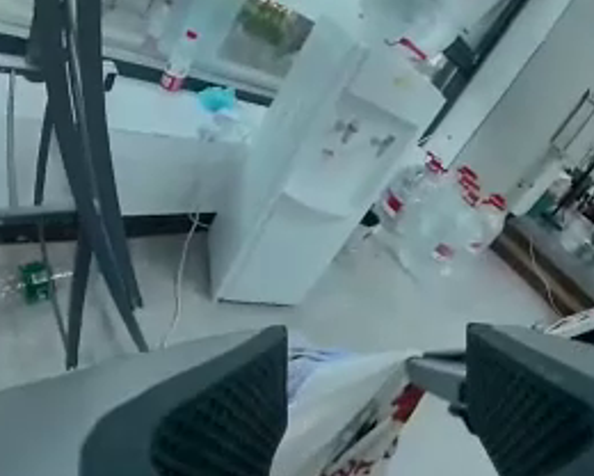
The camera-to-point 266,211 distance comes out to 0.864 m.
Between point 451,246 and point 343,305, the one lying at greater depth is point 451,246.
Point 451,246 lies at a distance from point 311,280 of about 0.821 m.
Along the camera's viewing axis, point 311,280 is 1.114 m out.
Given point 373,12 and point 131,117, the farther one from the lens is point 131,117.
